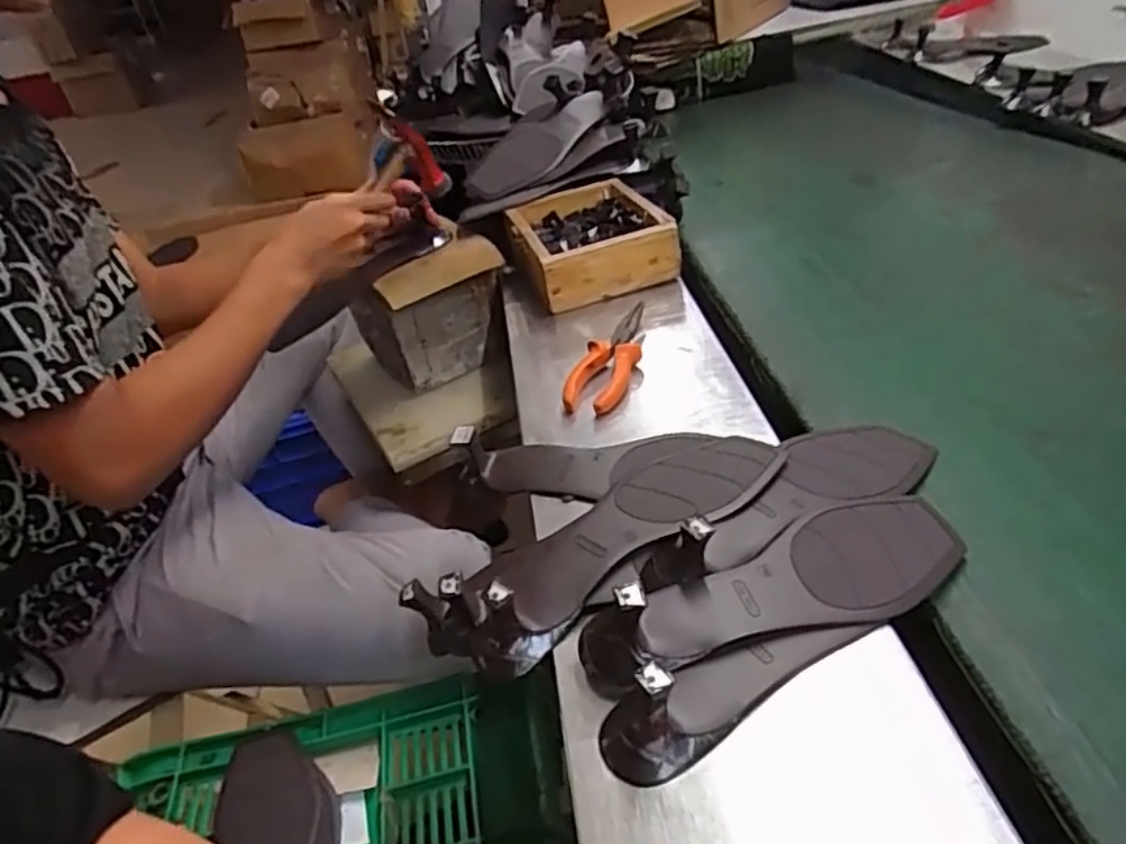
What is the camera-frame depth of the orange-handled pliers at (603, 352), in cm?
66.7
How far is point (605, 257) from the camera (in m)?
0.801
